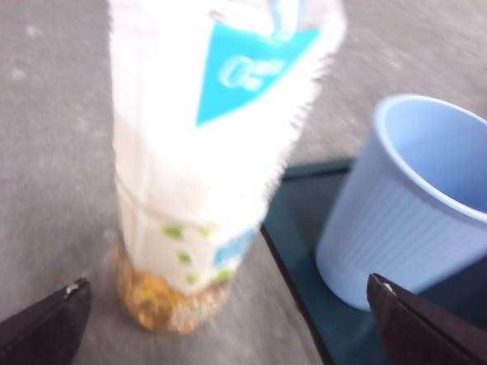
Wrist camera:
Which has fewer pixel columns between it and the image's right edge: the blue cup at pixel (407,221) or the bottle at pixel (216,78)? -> the blue cup
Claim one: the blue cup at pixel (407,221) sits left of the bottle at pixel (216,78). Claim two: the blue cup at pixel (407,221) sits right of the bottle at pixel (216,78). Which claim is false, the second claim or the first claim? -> the first claim
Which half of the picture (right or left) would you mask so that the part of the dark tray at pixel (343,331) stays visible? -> left
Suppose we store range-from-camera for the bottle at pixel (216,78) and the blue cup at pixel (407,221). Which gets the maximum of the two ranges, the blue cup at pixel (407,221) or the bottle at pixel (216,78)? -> the blue cup
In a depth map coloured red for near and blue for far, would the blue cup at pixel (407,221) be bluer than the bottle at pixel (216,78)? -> yes
